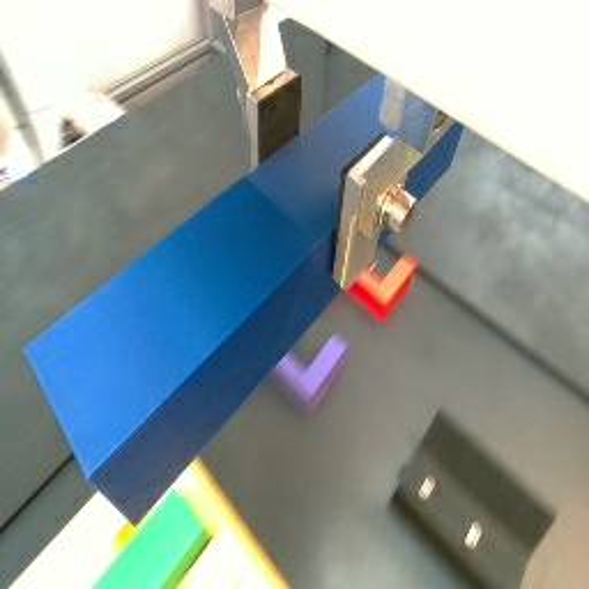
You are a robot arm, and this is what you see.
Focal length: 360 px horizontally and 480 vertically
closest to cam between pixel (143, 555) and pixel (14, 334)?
Pixel (143, 555)
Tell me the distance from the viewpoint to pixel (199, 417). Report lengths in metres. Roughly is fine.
~0.12 m
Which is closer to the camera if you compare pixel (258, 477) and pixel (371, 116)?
Pixel (371, 116)
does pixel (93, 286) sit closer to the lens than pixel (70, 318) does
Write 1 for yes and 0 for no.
0
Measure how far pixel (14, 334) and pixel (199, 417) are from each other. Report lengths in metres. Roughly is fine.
~0.34 m
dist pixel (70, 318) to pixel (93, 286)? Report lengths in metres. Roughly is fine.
~0.32 m
